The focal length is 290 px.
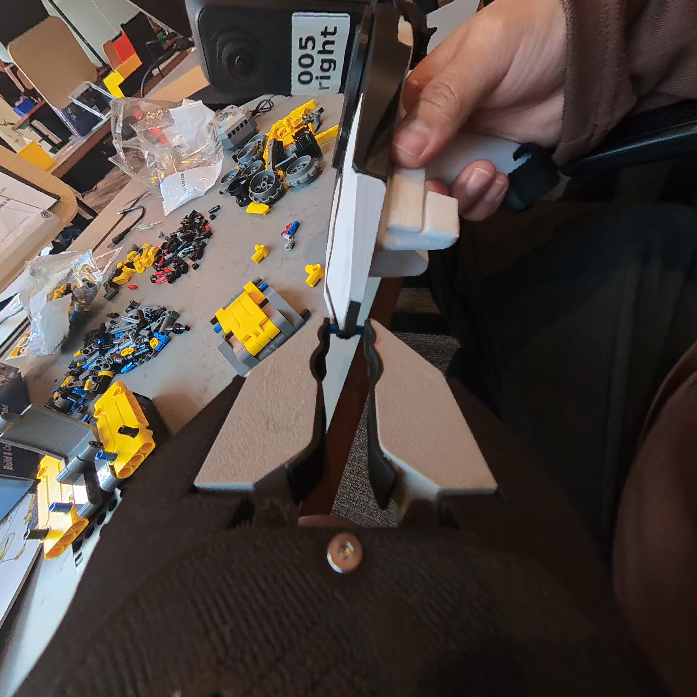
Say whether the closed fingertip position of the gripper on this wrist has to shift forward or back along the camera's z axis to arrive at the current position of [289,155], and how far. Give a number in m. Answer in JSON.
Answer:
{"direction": "forward", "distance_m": 0.186}

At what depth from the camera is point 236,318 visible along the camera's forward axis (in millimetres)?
203

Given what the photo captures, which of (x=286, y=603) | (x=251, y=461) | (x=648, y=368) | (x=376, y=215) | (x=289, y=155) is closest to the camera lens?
(x=286, y=603)

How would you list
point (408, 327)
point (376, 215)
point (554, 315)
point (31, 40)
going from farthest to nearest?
point (31, 40) > point (408, 327) > point (554, 315) > point (376, 215)

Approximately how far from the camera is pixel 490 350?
0.272m

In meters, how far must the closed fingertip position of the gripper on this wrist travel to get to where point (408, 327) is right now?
0.861

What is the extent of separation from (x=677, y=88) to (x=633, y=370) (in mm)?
150

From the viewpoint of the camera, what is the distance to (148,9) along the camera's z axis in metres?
0.674

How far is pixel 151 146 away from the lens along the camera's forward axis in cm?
44.2

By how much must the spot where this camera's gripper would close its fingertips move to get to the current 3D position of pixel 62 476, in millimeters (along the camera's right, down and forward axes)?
(-158, 86, 9)

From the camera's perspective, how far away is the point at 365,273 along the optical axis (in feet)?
0.409

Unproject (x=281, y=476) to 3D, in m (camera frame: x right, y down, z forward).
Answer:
(-0.015, 0.029, 0.066)

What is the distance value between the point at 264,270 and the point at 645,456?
279mm

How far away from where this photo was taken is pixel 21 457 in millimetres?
241

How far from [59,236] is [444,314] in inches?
81.44

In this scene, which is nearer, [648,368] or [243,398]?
[243,398]

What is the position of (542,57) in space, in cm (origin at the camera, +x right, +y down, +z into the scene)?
(8.9, -13.3, 13.3)

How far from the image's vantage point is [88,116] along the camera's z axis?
1530 mm

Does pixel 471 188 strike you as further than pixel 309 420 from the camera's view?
Yes

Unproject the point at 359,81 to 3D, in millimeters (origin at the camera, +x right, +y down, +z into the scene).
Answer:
(5, -123, 135)

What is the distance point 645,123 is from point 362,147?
17.3 centimetres

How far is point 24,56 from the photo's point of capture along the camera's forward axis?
1264 mm

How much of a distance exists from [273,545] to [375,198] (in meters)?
0.120

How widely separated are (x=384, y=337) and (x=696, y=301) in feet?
0.729

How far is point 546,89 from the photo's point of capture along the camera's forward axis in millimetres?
146

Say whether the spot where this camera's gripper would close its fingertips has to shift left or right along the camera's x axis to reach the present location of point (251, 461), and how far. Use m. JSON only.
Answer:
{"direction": "left", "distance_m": 0.023}

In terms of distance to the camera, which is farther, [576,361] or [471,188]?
[576,361]
